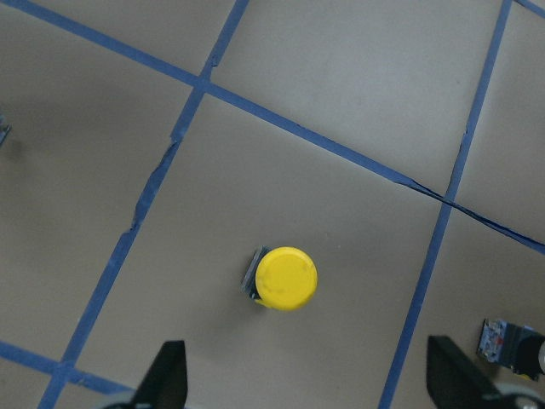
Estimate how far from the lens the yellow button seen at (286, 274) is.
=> 239 mm
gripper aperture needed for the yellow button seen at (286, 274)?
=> 38 mm
